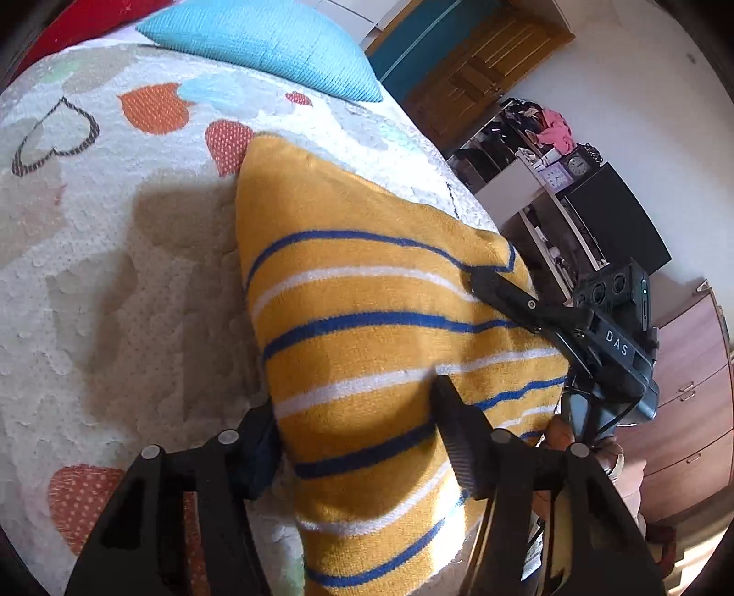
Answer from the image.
### The point at (343,488) — depth, in cm?
8.7 cm

### What depth would a depth sensor at the camera report for the small yellow knitted garment at pixel (367,329), in cm?
10.8 cm

### depth from camera for the point at (214,250)
[cm]
16.1 cm

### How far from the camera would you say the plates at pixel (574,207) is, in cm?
no plates in view

